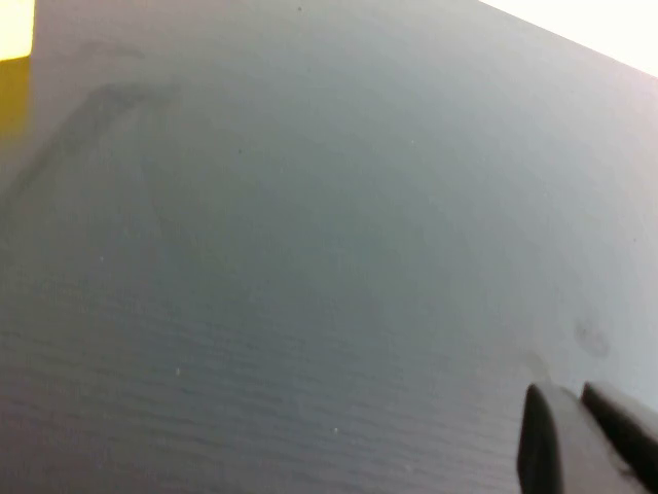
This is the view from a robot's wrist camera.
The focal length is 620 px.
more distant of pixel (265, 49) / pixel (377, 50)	Pixel (377, 50).
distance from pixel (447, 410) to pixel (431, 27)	27.0 centimetres.
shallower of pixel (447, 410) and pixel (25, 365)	Pixel (25, 365).
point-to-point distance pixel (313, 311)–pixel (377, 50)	18.8 centimetres.
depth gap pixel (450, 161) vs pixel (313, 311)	9.0 centimetres.
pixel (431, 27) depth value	37.3 centimetres.
